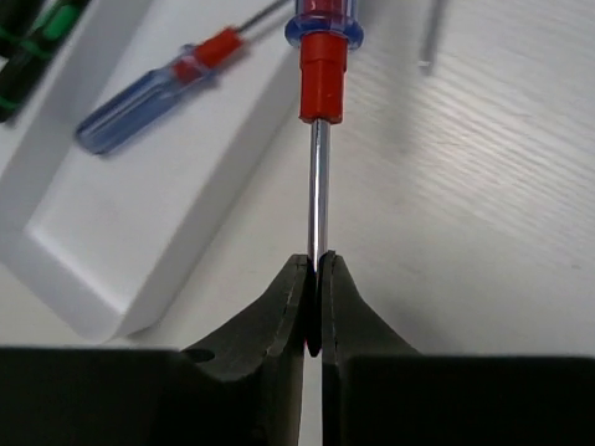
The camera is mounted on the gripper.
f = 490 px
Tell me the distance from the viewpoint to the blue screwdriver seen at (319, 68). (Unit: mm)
138 millimeters
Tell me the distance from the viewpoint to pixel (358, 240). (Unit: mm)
230 millimeters
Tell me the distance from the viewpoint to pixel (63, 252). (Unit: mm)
286 millimeters
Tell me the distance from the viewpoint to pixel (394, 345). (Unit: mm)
80 millimeters
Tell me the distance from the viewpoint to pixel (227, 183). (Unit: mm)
235 millimeters
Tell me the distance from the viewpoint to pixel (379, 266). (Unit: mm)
226 millimeters
